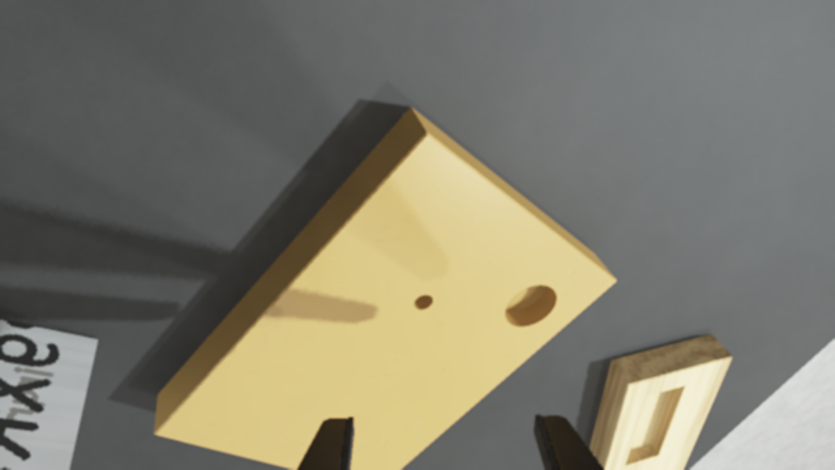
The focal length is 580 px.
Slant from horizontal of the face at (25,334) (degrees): 90
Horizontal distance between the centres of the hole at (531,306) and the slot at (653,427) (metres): 0.119
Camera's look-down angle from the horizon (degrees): 50
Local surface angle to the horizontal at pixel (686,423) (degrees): 0
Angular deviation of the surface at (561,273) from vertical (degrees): 90
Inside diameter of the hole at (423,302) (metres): 0.006
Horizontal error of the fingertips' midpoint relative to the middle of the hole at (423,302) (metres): 0.010
